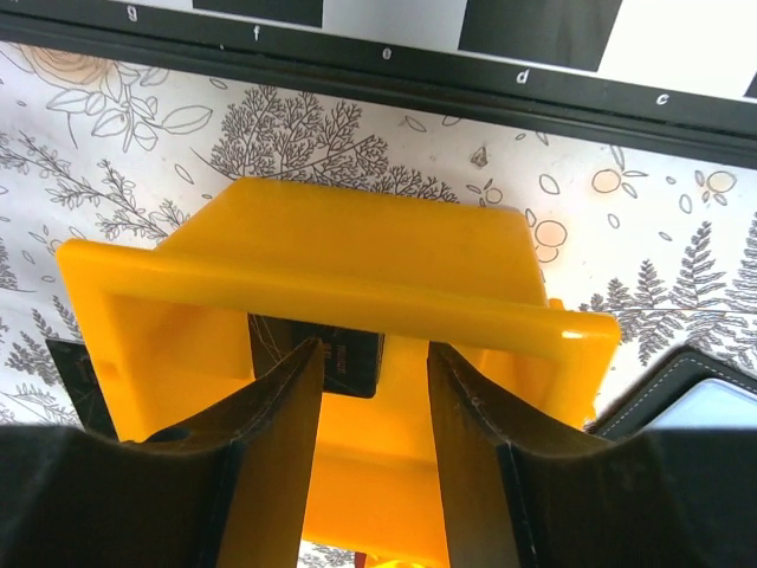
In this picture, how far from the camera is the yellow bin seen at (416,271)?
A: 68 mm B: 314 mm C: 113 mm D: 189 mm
C
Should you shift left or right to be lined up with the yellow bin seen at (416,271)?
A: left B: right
B
